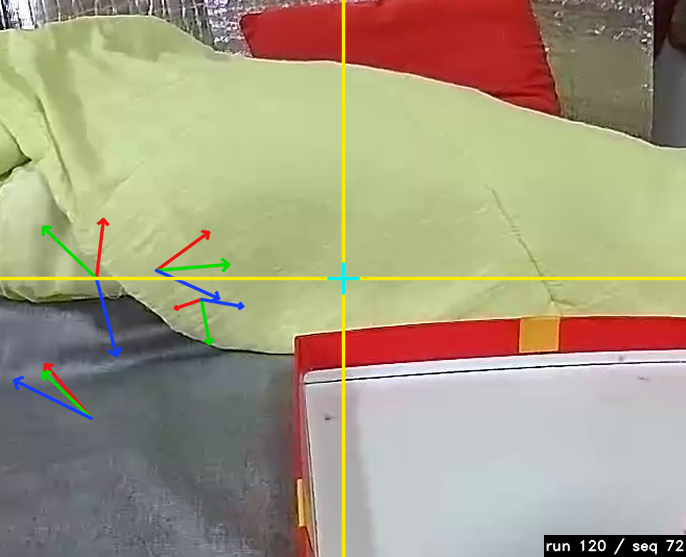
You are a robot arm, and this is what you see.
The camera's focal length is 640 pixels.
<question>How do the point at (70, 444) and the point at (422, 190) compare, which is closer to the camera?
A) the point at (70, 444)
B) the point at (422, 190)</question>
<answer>A)</answer>
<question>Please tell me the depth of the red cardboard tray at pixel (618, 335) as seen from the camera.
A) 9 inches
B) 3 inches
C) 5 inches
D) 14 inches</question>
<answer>D)</answer>
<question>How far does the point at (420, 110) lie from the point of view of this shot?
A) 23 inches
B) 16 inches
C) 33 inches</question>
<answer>B)</answer>
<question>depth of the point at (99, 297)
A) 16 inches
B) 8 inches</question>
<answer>A)</answer>
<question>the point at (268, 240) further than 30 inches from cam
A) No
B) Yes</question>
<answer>A)</answer>
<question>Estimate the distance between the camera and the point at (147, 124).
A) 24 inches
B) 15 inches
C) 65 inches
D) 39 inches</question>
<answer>B)</answer>
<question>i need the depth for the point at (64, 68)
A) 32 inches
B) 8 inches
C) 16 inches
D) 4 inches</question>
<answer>C)</answer>
